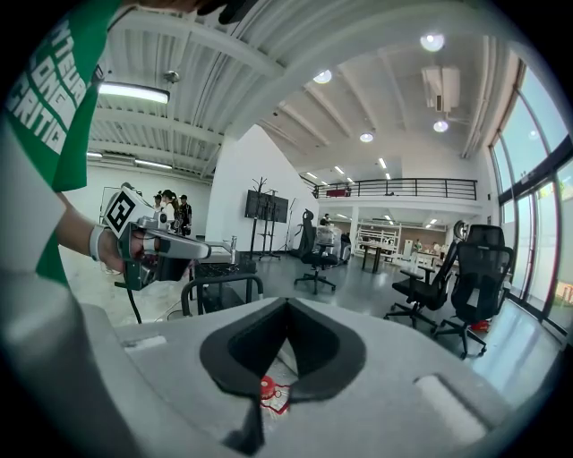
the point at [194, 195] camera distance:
4.186 m.
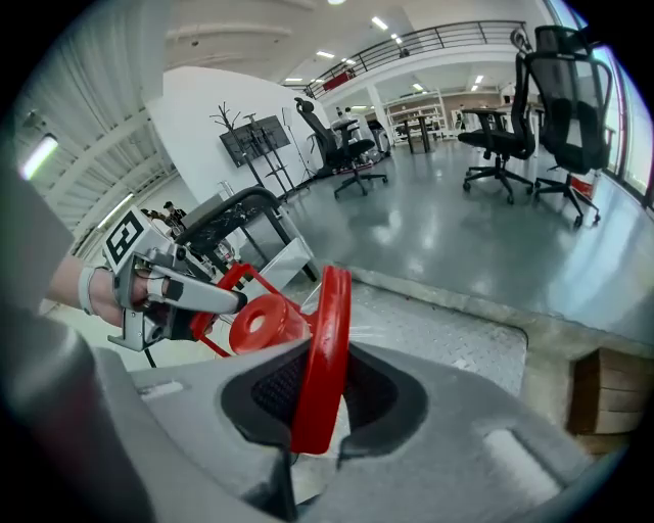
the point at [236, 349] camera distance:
0.134 m.
